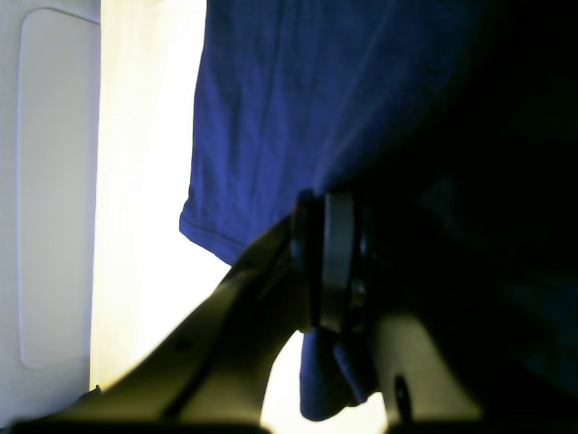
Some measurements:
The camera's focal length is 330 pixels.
Query: Check whether the distance from the camera to the surface at (207, 138) is below 50 cm.
1) No
2) Yes
Result: 2
Query: Tell me the distance from the camera to the surface at (8, 160).
1) 25.6 cm
2) 48.6 cm
3) 92.4 cm
Result: 2
Query: Depth reading at the surface at (287, 129)?
1) 10.5 cm
2) 47.8 cm
3) 22.4 cm
4) 4.9 cm
Result: 3
Query: Depth of the surface at (123, 183) from the viewer?
1) 46.7 cm
2) 70.1 cm
Result: 1
Query: Along the viewing direction, how far away is the surface at (157, 217)?
1) 63.4 cm
2) 39.7 cm
3) 101.5 cm
4) 24.8 cm
Result: 2
